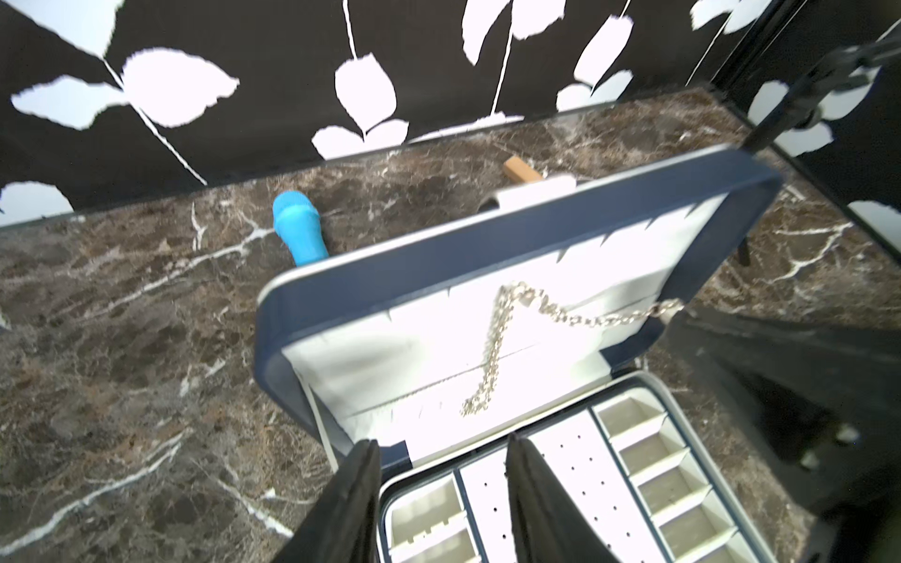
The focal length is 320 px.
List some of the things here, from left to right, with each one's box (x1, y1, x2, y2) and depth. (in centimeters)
- blue plastic bottle: [273, 191, 328, 266], 34.1 cm
- white cylindrical object: [479, 174, 577, 211], 13.1 cm
- wooden block: [503, 156, 544, 183], 42.4 cm

